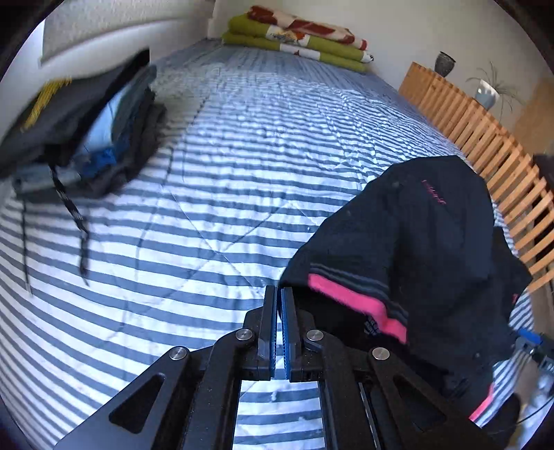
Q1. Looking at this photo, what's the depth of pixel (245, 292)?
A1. 0.191 metres.

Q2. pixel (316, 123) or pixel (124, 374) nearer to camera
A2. Pixel (124, 374).

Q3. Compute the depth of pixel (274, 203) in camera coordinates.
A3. 0.250 metres.

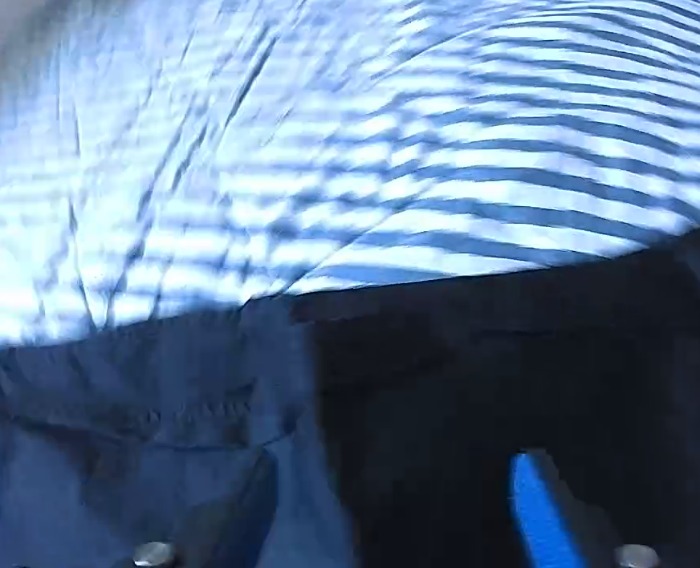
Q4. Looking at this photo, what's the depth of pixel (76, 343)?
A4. 0.244 metres.

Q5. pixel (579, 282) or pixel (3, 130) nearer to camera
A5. Pixel (579, 282).

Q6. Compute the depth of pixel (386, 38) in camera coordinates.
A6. 0.328 metres.

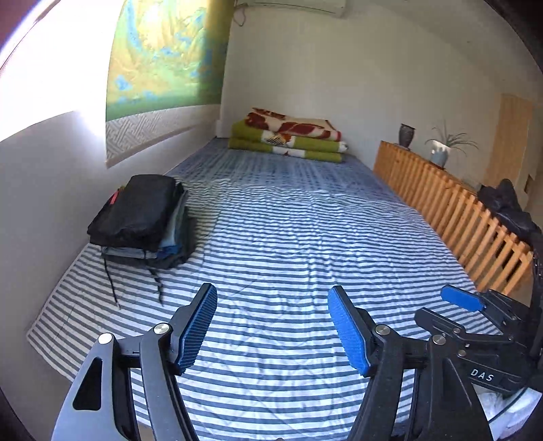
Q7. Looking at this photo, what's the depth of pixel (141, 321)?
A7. 0.365 metres.

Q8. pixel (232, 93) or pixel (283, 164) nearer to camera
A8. Pixel (283, 164).

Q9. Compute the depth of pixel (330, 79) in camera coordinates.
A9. 1.563 metres.

